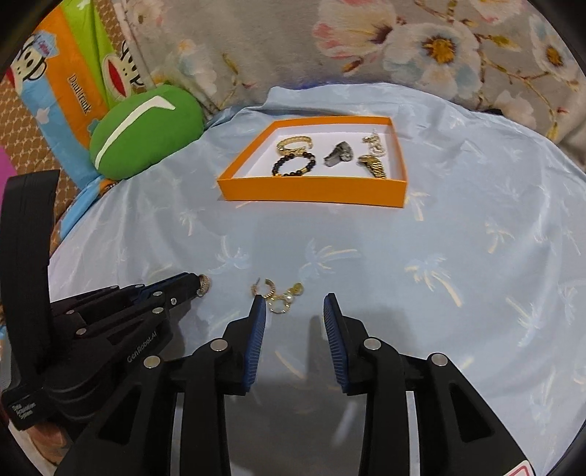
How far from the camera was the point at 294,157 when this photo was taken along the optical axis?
0.312 metres

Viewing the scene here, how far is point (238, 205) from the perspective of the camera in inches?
10.02

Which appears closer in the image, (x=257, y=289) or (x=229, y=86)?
(x=257, y=289)

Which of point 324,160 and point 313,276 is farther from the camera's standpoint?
point 324,160

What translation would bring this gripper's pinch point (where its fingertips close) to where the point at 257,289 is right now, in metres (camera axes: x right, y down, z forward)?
(-0.030, -0.003, 0.042)

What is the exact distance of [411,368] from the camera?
0.067m

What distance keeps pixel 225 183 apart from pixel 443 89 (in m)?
0.479

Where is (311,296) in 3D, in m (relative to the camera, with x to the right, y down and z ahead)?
(0.012, 0.036, 0.159)

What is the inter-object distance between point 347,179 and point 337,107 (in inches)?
9.95

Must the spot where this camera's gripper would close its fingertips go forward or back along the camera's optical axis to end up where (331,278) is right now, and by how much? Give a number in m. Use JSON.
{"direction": "forward", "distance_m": 0.038}

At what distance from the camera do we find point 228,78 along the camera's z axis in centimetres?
44.9

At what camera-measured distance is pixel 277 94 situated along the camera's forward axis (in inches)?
16.48

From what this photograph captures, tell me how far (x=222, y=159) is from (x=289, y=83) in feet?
0.916

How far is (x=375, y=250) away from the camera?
0.178 metres

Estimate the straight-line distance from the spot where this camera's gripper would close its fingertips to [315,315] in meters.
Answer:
0.026

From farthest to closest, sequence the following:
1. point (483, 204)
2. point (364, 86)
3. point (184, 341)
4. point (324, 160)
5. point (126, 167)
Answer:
point (126, 167), point (364, 86), point (324, 160), point (483, 204), point (184, 341)

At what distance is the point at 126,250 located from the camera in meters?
0.240

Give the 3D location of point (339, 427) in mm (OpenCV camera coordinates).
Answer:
(25, 101, 95)

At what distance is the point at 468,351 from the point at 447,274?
0.209ft

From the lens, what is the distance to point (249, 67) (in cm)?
41.3

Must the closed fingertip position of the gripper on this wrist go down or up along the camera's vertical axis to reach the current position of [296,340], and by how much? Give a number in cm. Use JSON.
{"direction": "down", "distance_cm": 2.5}

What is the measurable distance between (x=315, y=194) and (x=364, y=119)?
20.8 centimetres

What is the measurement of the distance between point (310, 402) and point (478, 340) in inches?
4.67

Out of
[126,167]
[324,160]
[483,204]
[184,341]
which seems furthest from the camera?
[126,167]

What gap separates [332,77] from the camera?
39.6cm

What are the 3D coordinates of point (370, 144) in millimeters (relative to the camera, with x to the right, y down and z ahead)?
(113, -152, 299)
